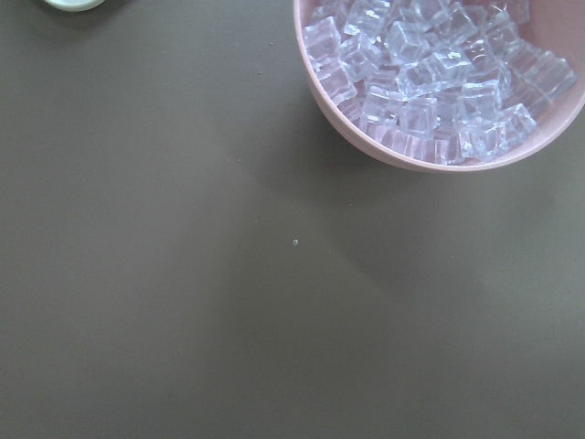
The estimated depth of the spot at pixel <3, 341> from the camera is 31.4 centimetres.
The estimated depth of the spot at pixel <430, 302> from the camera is 34.3 centimetres.
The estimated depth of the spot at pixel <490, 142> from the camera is 28.5 centimetres.
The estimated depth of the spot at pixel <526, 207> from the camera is 35.9 centimetres.
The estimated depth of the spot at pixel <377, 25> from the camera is 30.2 centimetres.
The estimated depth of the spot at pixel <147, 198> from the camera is 33.3 centimetres.
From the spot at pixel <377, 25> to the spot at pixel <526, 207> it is 19.6 centimetres.
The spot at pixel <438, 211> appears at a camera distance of 35.2 centimetres.
